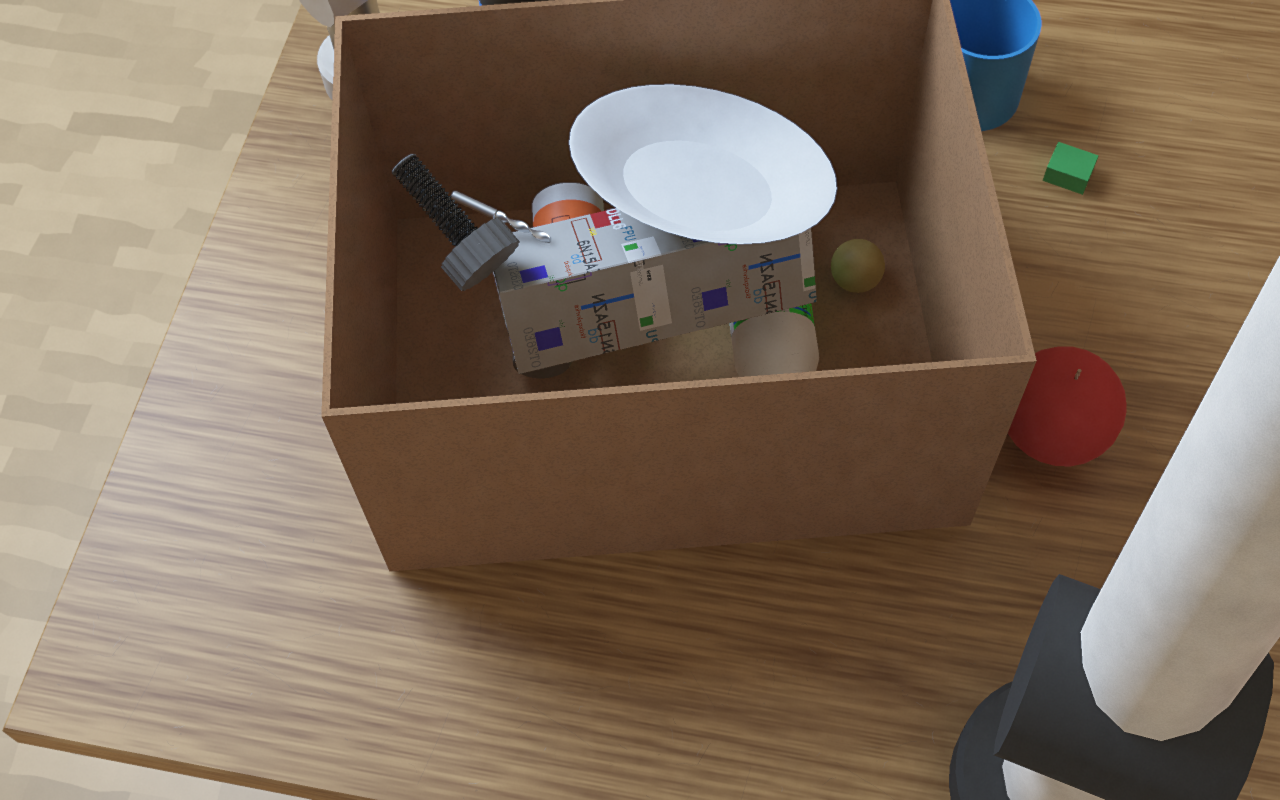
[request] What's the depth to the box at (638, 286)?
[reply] 953 mm.
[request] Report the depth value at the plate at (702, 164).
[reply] 981 mm.
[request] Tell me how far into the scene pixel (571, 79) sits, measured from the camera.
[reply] 1037 mm.
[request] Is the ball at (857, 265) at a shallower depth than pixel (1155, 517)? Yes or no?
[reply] No.
